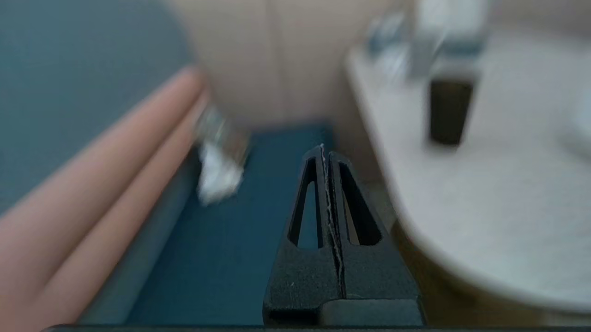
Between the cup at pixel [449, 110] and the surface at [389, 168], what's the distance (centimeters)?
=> 13.1 centimetres.
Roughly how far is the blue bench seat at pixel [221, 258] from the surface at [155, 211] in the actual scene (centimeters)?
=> 24.4 centimetres.
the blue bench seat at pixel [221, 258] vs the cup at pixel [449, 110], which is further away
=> The blue bench seat.
